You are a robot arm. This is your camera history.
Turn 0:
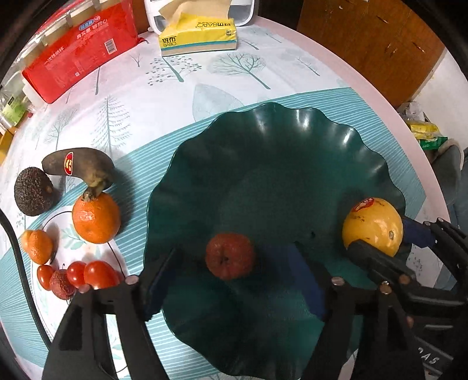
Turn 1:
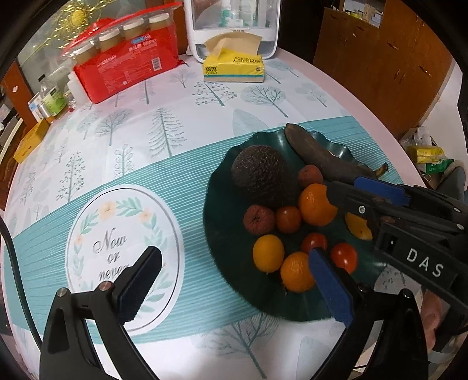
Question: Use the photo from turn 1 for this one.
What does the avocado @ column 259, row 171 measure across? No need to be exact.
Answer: I'd put it at 54 mm.

